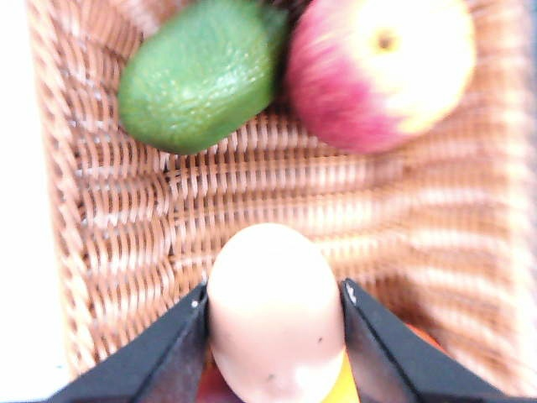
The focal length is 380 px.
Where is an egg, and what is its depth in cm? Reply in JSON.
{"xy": [277, 331], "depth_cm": 9.8}
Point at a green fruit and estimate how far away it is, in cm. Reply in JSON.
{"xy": [202, 75], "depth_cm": 15.3}
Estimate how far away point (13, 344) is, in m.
0.218
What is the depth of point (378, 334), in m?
0.090
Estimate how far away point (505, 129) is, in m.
0.159
